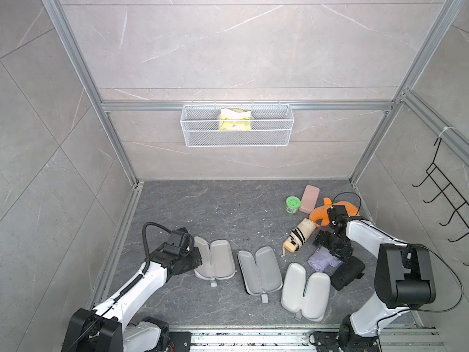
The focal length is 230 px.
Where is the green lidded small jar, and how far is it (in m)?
(293, 203), 1.072 m
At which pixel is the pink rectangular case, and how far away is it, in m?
(310, 195), 1.131 m
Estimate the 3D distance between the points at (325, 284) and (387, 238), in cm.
38.9
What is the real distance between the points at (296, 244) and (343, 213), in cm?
24.5
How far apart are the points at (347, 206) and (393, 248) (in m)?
0.544
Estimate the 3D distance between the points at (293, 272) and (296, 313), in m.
0.149
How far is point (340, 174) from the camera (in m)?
1.254
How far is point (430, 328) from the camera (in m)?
0.808
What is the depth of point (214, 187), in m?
1.207
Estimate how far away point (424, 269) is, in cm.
48.1
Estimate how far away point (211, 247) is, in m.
0.952
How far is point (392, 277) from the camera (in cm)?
102.5
